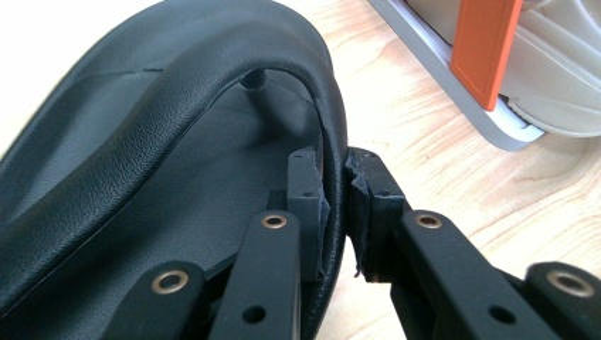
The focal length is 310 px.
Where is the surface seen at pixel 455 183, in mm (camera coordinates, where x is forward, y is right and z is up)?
(176, 89, -8)

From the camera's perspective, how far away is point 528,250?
0.169 m

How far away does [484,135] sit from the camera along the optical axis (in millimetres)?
198

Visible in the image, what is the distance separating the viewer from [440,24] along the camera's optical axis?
210 mm

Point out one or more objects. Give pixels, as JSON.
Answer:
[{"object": "black slipper", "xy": [163, 142]}]

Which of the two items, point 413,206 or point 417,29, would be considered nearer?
point 413,206

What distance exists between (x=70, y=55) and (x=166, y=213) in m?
0.101

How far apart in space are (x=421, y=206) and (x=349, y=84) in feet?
0.274

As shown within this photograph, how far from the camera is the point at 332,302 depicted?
13.0cm

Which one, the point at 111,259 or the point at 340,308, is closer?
the point at 111,259

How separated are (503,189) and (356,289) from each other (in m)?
0.117

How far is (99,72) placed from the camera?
136 mm

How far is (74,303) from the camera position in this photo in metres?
0.091

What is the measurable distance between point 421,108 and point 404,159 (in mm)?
44

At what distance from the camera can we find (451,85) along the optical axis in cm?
20.4

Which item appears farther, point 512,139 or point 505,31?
point 512,139

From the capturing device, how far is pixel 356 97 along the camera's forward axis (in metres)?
0.185

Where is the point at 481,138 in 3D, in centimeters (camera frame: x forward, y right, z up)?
(19.8, 11.7, 2.1)
